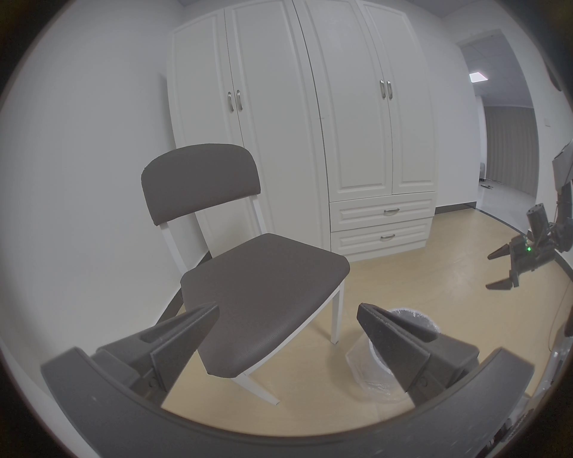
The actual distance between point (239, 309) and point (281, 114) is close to 32.1 inches.
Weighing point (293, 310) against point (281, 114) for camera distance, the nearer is point (293, 310).
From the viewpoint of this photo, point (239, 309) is 11.1 inches away.
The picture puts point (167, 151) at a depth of 32.9 inches.
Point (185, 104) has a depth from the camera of 23.5 inches.
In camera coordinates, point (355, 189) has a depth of 31.4 inches.
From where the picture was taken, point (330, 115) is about 25.3 inches away.
